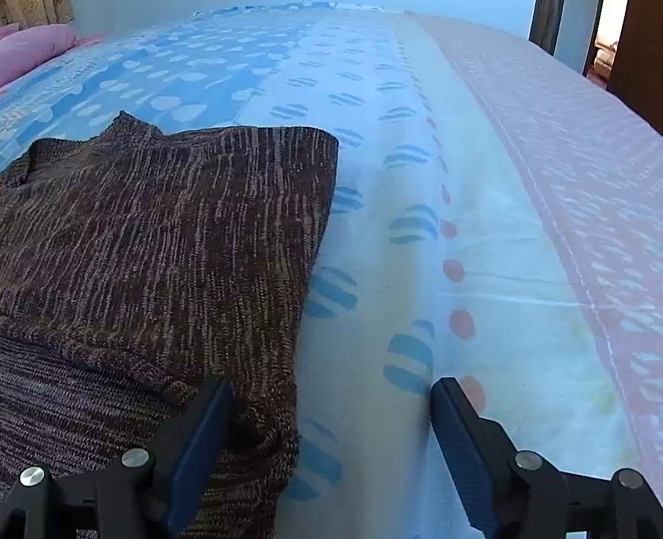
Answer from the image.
**Question:** How far is the bed @ (510,243) away from the spot at pixel (169,459), in inches? Reply in plain English.
**Answer:** As the crow flies, the bed @ (510,243) to the spot at pixel (169,459) is 7.2 inches.

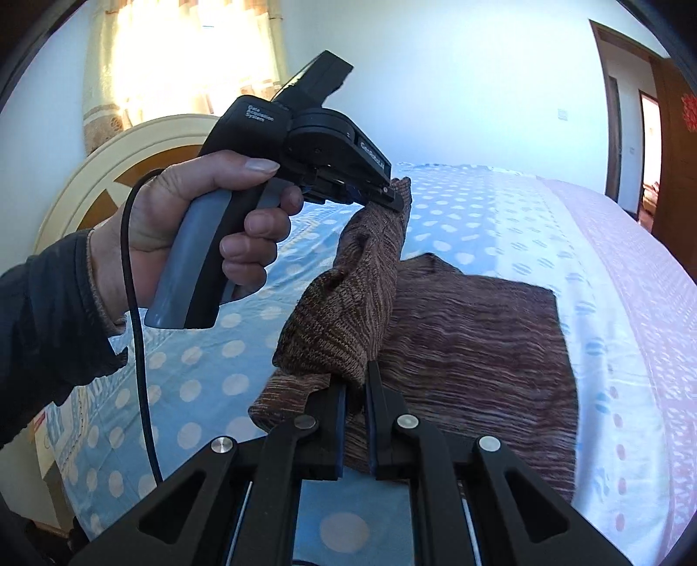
**Question:** How far is the bed @ (500,208) away from the brown knit garment @ (470,339), in inches? Reply in plain English.
**Answer:** As the crow flies, the bed @ (500,208) to the brown knit garment @ (470,339) is 18.5 inches.

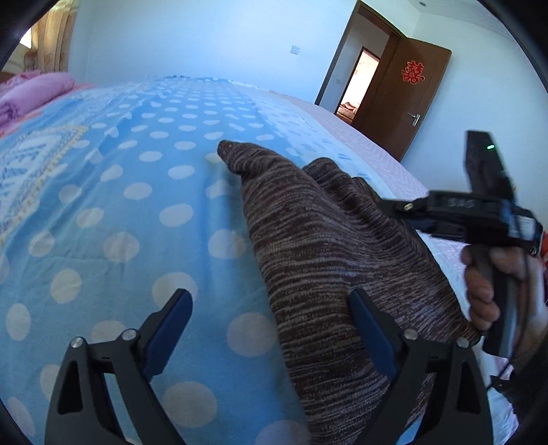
**Question:** How far is the brown knitted garment @ (328,260) away from the bed @ (112,212), in inches? Reply in plain English.
**Answer:** As the crow flies, the brown knitted garment @ (328,260) to the bed @ (112,212) is 7.1 inches.

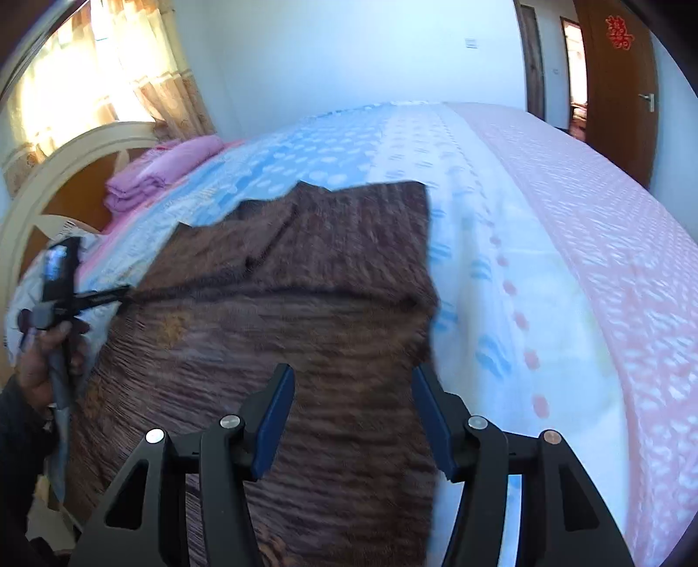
**Question:** How far is the brown knitted sweater @ (305,279) away from the spot at pixel (373,407), in inches? Reply in plain English.
**Answer:** As the crow flies, the brown knitted sweater @ (305,279) to the spot at pixel (373,407) is 5.0 inches.

